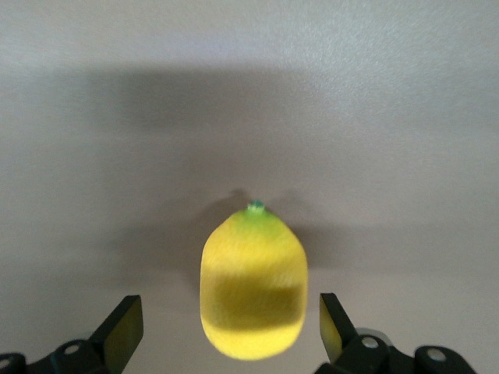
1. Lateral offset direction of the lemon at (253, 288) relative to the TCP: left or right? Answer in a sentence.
In this image, the lemon at (253, 288) sits on the gripper's right.
